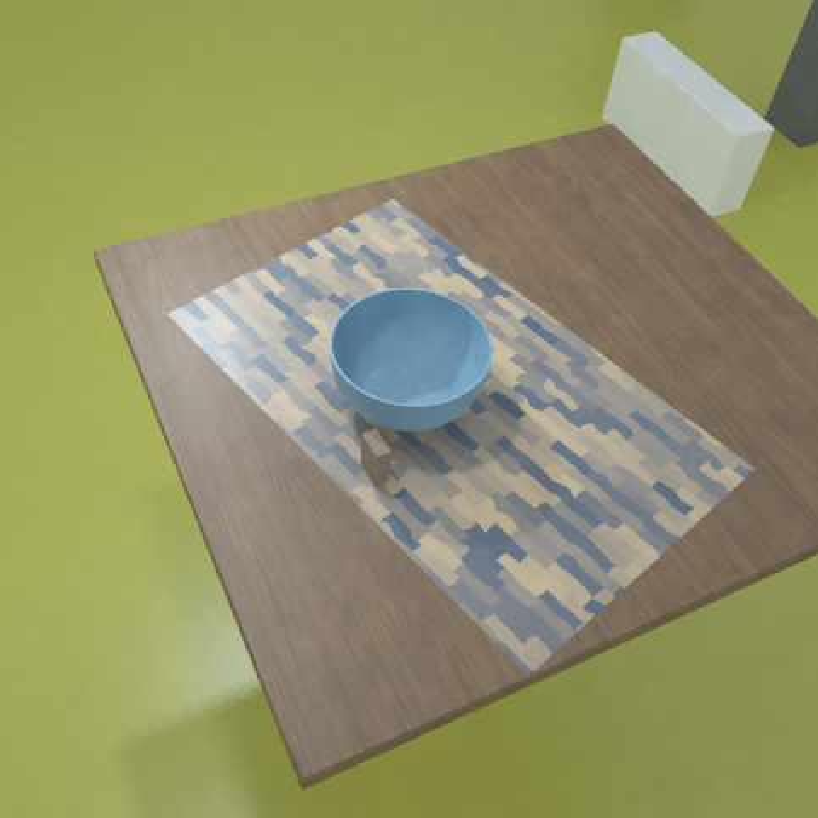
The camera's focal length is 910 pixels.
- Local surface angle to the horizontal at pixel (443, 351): 52 deg
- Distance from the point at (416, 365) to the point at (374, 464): 20.3 centimetres
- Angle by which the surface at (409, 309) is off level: 80 deg
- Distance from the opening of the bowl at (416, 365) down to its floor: 9.3 centimetres
